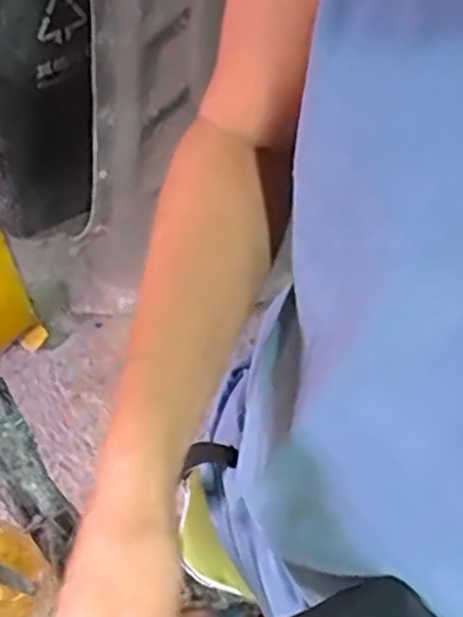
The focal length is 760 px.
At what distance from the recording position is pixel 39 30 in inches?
45.60

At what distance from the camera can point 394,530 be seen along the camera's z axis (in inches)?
13.88

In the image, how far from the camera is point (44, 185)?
1.442m

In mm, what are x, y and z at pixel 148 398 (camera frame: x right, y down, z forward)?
(-40, 43, 363)

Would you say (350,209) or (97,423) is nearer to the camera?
(350,209)

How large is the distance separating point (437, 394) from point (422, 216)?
74mm

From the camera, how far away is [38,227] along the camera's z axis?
5.047 ft

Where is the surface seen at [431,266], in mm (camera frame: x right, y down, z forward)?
(70, -15, 278)

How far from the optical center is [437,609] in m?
0.361

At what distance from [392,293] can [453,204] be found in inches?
1.91

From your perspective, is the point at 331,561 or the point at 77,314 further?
the point at 77,314

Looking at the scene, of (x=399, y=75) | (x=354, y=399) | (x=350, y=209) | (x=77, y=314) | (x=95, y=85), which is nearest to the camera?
(x=399, y=75)

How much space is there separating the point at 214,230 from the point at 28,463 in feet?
0.958

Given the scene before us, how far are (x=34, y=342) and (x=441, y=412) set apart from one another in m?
1.268

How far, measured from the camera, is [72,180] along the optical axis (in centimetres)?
149.5

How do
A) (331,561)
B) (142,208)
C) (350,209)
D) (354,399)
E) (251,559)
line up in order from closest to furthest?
(350,209)
(354,399)
(331,561)
(251,559)
(142,208)

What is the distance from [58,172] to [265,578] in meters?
1.093

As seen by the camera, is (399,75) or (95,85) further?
(95,85)

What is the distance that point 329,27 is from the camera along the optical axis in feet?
0.895

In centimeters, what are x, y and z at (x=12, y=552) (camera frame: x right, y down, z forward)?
(-15.6, 17.4, 53.2)

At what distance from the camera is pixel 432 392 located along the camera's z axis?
30.5cm

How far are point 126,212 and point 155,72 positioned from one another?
0.940 feet

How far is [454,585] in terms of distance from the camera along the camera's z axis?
1.134 feet
